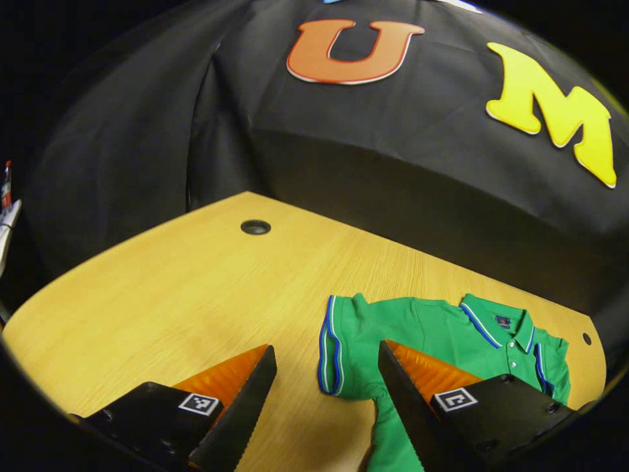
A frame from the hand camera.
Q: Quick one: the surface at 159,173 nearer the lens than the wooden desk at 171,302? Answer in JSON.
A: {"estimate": false}
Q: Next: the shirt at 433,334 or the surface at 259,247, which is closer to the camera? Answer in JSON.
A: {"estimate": "shirt at 433,334"}
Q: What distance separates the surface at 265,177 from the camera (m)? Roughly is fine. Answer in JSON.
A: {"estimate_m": 0.45}
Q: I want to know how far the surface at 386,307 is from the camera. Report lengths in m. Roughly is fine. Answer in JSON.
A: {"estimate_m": 0.24}
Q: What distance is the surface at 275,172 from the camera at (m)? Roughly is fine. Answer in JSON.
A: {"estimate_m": 0.43}
